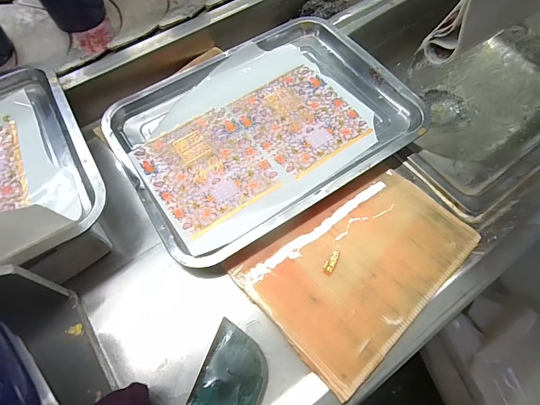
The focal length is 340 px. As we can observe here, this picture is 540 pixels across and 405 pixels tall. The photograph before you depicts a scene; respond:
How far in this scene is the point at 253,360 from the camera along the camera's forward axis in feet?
1.006

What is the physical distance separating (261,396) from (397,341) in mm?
133

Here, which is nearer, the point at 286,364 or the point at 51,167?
the point at 286,364

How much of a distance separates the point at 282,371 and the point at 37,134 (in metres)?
0.363

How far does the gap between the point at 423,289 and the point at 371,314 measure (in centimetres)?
6.1

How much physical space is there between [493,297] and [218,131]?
105.9 cm

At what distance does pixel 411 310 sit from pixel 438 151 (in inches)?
13.56

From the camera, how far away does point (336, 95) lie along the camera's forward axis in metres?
0.454

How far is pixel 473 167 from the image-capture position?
0.411 meters

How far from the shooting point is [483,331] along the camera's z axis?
3.056 ft

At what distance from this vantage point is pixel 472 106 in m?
0.568

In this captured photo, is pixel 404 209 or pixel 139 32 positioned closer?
pixel 404 209

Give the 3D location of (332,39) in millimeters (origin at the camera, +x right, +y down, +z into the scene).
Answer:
(91, -234, 488)

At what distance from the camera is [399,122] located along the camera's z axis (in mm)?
427

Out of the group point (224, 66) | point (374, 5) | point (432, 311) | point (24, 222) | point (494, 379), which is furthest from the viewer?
point (494, 379)

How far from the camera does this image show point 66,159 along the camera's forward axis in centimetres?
36.4

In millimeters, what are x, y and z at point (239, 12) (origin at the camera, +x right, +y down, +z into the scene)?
(-47, -292, 520)

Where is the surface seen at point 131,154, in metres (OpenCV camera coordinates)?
(-0.165, -0.057, 0.403)

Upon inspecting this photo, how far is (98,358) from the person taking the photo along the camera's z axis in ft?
1.011

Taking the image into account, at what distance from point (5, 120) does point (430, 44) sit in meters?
0.528

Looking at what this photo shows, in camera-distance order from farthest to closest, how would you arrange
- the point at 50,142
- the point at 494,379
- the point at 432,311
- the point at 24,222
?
the point at 494,379 > the point at 50,142 > the point at 432,311 > the point at 24,222

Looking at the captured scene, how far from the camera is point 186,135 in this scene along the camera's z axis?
0.428 metres

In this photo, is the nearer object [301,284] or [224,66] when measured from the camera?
[301,284]
